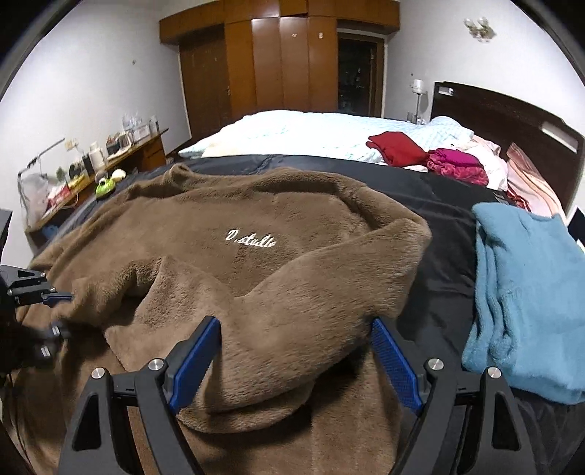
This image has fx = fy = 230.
How far does the camera sit from the surface at 164,103? Answer in m. Digits only.

2.392

Depth check: which is nearer the camera, the surface at 270,189 or the surface at 397,386?

surface at 397,386

The surface at 436,156 is how far from the camera? Answer in m. Digits only.

0.822

Please identify which of the surface at 175,129 and the surface at 382,167 is nearest the camera.

surface at 382,167

Checking: how far is the surface at 397,386 from the surface at 382,167? Answer in m. Digits only.

0.448

what depth is the surface at 326,190 at
Answer in m. Digits only.

0.280

